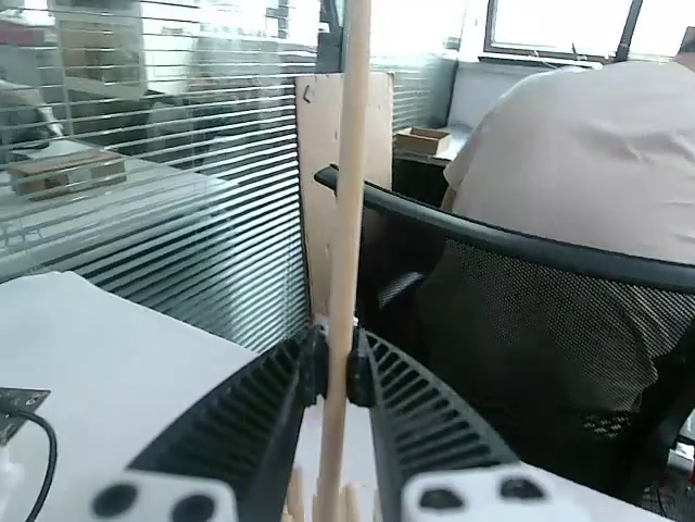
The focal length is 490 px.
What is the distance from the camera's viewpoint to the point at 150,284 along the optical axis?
36.79 inches

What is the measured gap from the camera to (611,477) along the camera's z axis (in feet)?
2.057

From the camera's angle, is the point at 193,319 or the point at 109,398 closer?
the point at 109,398

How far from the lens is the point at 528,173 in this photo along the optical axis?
0.550 m

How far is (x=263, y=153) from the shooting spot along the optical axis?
1.104m

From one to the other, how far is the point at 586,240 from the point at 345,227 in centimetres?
45.1

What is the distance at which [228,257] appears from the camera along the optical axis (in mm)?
1088

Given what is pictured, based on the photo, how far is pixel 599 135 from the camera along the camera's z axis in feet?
1.713

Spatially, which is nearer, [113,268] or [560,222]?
[560,222]

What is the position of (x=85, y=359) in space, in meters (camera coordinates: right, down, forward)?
(-0.285, 0.102, 0.513)

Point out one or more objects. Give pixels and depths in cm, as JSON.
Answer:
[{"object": "held chopstick", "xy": [350, 163], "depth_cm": 12.1}]

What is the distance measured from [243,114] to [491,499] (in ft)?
3.449

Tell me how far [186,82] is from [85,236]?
332 mm

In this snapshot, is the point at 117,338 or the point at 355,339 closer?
the point at 355,339

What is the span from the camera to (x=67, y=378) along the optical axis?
48.5cm

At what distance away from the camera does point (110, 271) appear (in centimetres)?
86.2

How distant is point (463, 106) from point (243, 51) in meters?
1.190

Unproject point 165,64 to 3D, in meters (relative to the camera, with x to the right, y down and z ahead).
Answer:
(-0.338, -0.346, 0.865)
